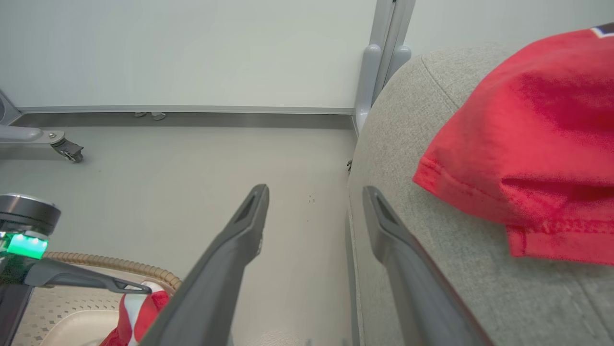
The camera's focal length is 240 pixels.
Question: 8 inches: is the seat @ 477,295 farther than that from the camera? Answer in JSON.
Answer: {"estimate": false}

Question: How far away from the viewer does the basket @ 110,263 sit? Give it in inches. Answer in JSON.
Answer: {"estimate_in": 10.0}

Question: From the camera's point of view, which is nearer: pixel 520,191 or pixel 155,308? Answer in JSON.
Answer: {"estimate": "pixel 520,191"}

Question: Please report the distance between the lens and pixel 266,66. Give it in inches. Answer in JSON.
Answer: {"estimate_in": 21.6}

Question: Tell me if pixel 287,237 is nearer to the camera than 7 inches. Answer in JSON.
Answer: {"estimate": false}

Question: How far off is pixel 279,39 from whoever took this picture? Give it in inches. Answer in JSON.
Answer: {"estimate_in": 20.0}

Question: What is the depth value of pixel 374,95? Give it in inches. Answer in JSON.
Answer: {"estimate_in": 23.6}

